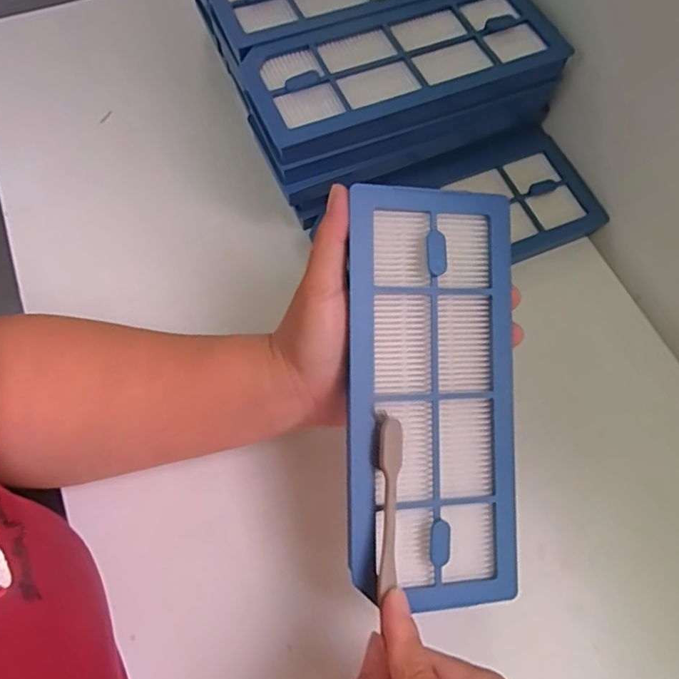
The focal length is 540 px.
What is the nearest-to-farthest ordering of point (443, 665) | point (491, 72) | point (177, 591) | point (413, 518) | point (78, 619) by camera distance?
point (78, 619) < point (443, 665) < point (413, 518) < point (177, 591) < point (491, 72)

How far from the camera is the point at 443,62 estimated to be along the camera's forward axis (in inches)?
14.23

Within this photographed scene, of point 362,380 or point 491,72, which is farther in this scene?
point 491,72

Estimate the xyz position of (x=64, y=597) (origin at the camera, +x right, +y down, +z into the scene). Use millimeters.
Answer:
(-104, 97, 203)

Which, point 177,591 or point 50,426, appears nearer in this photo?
point 50,426

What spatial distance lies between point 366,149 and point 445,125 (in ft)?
0.190

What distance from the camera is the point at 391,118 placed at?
33.1cm

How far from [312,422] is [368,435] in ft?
0.120

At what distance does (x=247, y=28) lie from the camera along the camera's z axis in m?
0.346

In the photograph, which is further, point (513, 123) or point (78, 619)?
point (513, 123)

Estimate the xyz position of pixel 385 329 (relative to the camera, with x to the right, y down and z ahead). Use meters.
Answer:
(0.023, -0.005, 0.268)

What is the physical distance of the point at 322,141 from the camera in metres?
0.321

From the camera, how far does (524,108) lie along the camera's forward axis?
0.383 m

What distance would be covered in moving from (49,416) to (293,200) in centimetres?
19.4

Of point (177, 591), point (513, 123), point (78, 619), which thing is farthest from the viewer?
point (513, 123)

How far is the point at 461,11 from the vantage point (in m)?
0.370

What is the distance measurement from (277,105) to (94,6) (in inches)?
11.54

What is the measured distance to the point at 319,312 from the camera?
256mm

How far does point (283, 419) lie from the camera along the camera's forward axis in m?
0.280

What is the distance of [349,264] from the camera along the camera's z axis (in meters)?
0.258

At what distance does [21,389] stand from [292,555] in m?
0.172

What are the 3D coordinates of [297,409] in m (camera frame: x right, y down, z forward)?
(-0.022, 0.036, 0.275)

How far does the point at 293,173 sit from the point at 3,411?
0.682 ft
